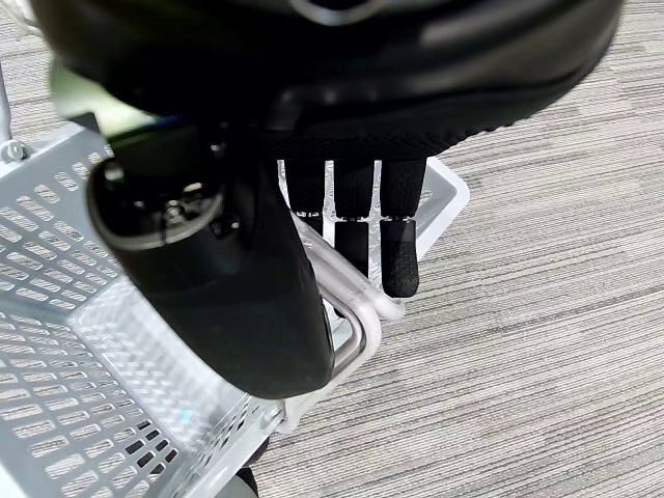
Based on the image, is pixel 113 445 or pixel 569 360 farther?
pixel 569 360

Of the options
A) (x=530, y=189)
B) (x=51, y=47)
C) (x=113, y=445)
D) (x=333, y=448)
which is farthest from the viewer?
(x=530, y=189)

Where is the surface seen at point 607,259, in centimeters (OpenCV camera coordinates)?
(50.9, 0.0, 57.7)

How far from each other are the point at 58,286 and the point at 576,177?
2.781 feet

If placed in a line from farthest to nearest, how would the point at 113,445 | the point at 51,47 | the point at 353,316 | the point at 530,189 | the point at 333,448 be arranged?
the point at 530,189 > the point at 333,448 > the point at 113,445 > the point at 353,316 > the point at 51,47

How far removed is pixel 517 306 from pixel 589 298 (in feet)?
0.45

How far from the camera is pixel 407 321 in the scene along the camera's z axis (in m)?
0.53

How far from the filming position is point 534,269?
565 millimetres

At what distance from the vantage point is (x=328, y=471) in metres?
0.46

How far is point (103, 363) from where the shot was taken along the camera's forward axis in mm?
361

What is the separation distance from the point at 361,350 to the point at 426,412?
0.44 metres

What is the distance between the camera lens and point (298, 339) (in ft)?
0.24

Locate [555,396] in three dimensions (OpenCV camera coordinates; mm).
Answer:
(361, 221, 504)

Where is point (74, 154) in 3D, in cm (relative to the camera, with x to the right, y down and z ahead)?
(-19.1, -7.9, 23.3)

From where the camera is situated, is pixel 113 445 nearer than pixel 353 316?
No

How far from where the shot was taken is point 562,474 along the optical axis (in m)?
0.47

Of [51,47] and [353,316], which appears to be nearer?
[51,47]

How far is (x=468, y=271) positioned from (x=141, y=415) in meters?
0.52

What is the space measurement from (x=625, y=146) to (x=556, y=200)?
0.22 metres

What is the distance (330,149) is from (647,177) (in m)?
0.87

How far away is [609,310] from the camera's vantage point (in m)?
0.55

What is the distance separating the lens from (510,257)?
569mm

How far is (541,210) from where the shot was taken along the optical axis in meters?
0.60
